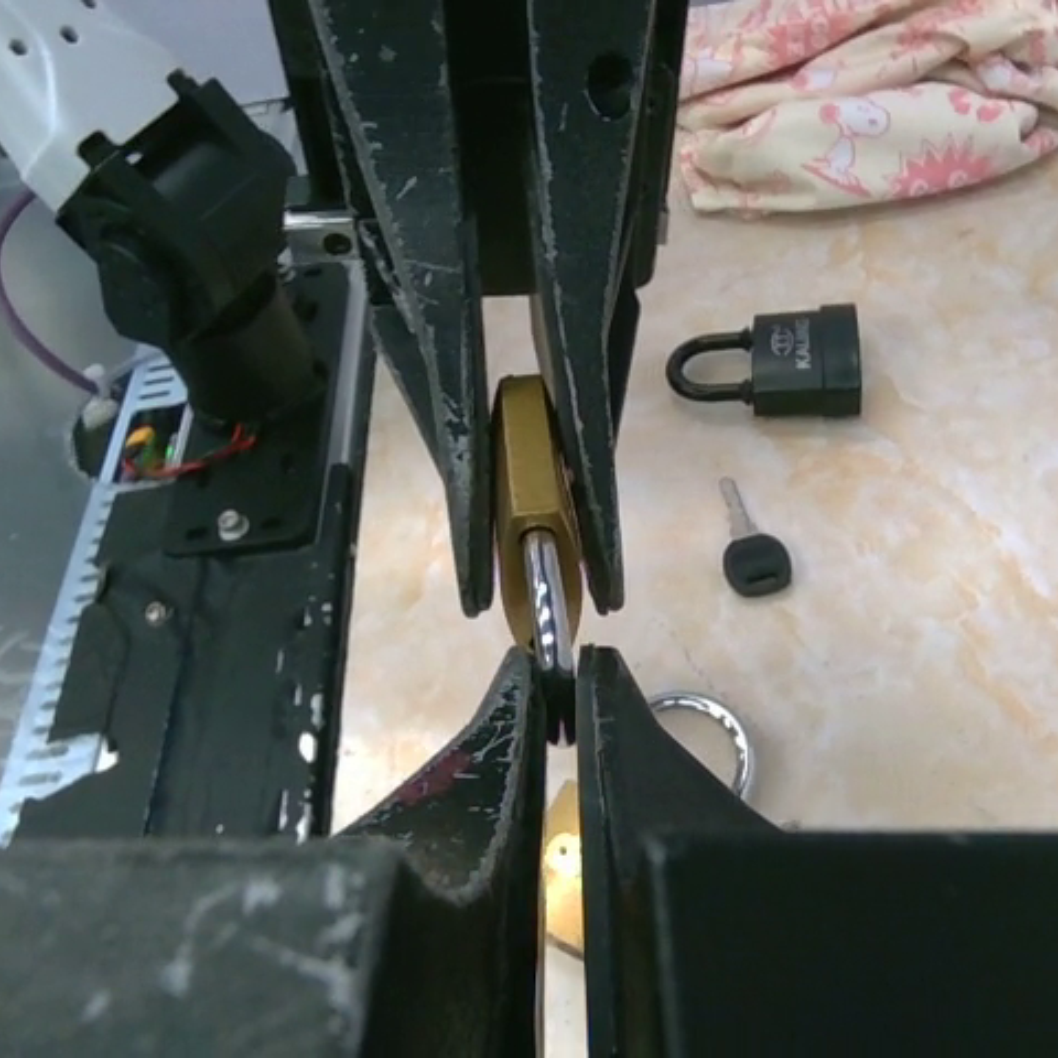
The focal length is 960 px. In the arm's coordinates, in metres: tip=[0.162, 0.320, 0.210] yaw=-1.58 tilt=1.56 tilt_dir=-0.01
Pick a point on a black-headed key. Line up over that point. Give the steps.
Black-headed key: at (754, 552)
Spot straight below the gripper: (576, 667)
Error right in the image ≈ 0.050 m
Error up in the image ≈ 0.161 m
Image right, in the arm's axes = (cos(yaw), sin(yaw)) = (cos(-1.58), sin(-1.58)) = (-0.009, -1.000)
Image up, in the arm's axes = (-sin(yaw), cos(yaw)) = (1.000, -0.009)
Move = error right · image right + error up · image up = 0.050 · (-0.009, -1.000) + 0.161 · (1.000, -0.009) = (0.161, -0.051) m
Goal = tip + move = (0.162, 0.320) + (0.161, -0.051) = (0.323, 0.269) m
Length of the move = √(0.161² + (-0.051)²) = 0.169 m
Lined up already (within 0.02 m)? 0.169 ≥ 0.02, so no
